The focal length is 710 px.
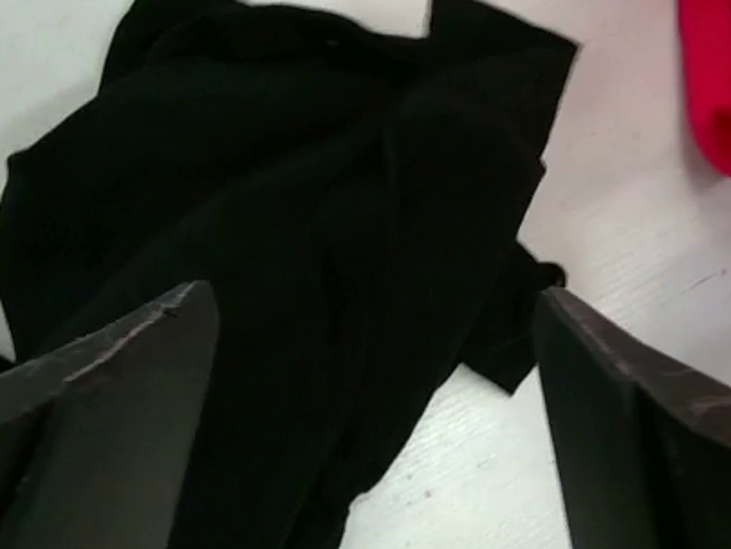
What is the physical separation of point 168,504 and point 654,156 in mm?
294

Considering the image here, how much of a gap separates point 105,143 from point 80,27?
7.0 cm

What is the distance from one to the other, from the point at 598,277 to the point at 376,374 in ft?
0.42

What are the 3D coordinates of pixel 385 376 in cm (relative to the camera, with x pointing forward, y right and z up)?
(28.3, 0.8, -4.0)

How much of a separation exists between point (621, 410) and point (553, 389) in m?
0.05

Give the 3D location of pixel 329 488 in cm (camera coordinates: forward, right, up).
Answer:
(29.0, -1.4, -8.5)

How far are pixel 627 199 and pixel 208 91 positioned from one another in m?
0.20

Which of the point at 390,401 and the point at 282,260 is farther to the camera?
the point at 390,401

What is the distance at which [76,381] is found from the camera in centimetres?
9.6

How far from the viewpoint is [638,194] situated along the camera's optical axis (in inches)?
13.43

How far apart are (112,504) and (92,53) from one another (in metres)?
0.24

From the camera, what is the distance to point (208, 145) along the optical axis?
0.860 ft

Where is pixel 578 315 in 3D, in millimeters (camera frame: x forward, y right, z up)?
(123, 37, -7)

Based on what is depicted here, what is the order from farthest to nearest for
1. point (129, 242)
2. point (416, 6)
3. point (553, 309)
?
point (416, 6)
point (129, 242)
point (553, 309)

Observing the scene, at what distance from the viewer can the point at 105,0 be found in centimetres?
29.4

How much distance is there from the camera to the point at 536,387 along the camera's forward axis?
336 mm

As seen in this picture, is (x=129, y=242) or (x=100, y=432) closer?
(x=100, y=432)

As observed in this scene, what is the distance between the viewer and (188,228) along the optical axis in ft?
0.82

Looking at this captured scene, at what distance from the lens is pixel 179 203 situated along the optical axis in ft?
0.84

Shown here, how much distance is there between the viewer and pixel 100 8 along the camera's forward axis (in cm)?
29.4

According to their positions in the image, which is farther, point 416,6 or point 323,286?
point 416,6

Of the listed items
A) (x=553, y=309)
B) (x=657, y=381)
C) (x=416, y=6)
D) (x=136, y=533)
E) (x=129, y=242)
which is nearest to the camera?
(x=657, y=381)

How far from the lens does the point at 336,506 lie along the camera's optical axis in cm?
29.6
